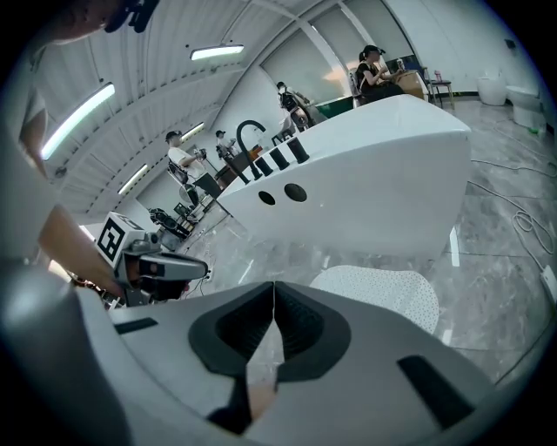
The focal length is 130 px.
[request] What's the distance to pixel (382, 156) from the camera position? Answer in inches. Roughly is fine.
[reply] 10 inches
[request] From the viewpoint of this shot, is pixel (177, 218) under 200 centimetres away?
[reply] Nope
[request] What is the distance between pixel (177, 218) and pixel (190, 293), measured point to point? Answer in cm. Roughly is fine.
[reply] 439 centimetres
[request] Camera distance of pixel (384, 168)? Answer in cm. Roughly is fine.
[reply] 29 centimetres
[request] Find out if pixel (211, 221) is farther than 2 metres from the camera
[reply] Yep
